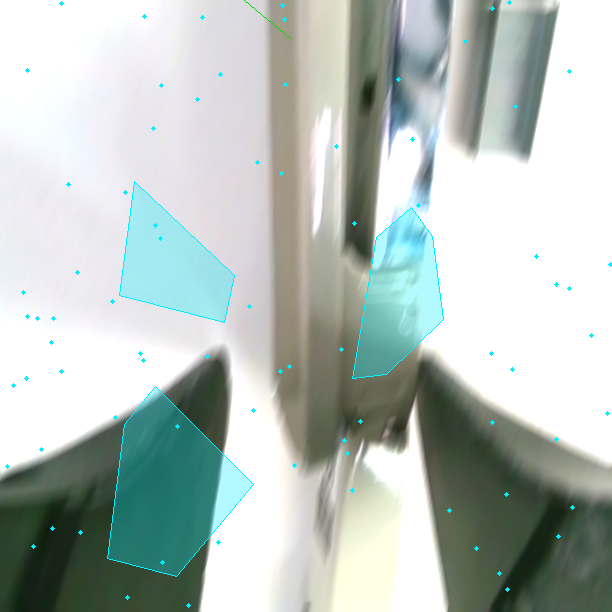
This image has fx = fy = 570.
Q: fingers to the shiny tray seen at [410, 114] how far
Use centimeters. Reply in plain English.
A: The shiny tray seen at [410, 114] lies roughly 7.0 centimetres from the fingertips.
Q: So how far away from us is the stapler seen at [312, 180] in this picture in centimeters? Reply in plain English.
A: Looking through the camera, the stapler seen at [312, 180] is about 10.7 centimetres away.
